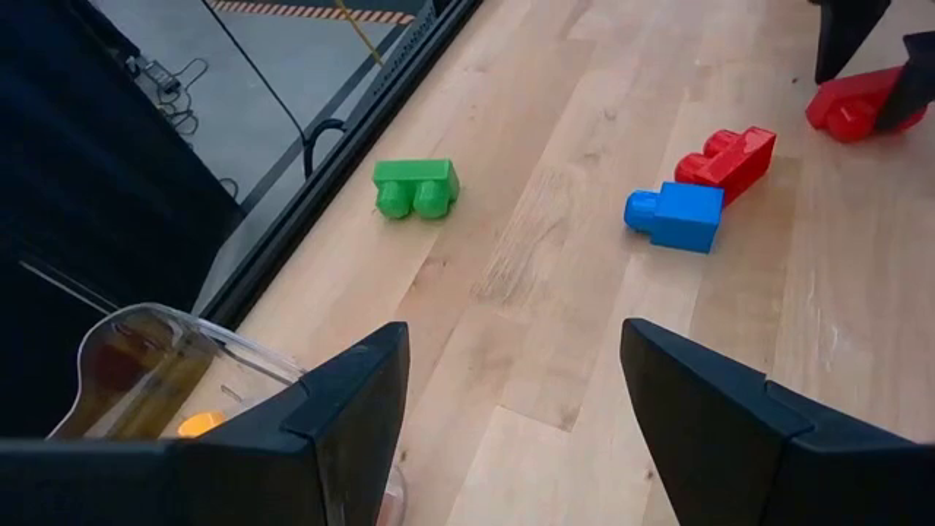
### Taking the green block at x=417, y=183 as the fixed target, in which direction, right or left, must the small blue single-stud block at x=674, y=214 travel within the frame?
left

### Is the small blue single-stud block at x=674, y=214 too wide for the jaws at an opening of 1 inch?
Yes.

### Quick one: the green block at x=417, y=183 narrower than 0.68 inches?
No.

